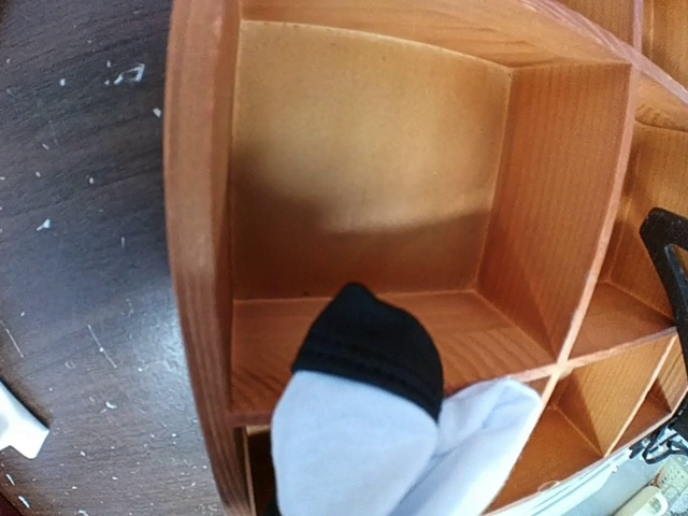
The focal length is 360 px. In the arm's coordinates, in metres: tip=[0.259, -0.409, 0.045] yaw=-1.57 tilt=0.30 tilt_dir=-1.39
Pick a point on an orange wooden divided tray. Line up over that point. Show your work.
Orange wooden divided tray: pixel (467, 158)
Spot straight below the gripper: (328, 379)
Gap right in the image ≈ 0.046 m
Gap up in the image ≈ 0.076 m
Image right, in the arm's axes = (cos(yaw), sin(yaw)) = (cos(-1.57), sin(-1.57)) = (0.001, -1.000)
Image up, in the arm's axes = (-sin(yaw), cos(yaw)) = (1.000, 0.001)
Move = gap right × image right + gap up × image up = 0.046 × (0.001, -1.000) + 0.076 × (1.000, 0.001) = (0.076, -0.046) m
New position = tip + move = (0.259, -0.409) + (0.076, -0.046) = (0.335, -0.455) m
Length of the move = √(0.076² + (-0.046)²) = 0.089 m
Lined up before the move (within 0.02 m)? 0.089 ≥ 0.02, so no
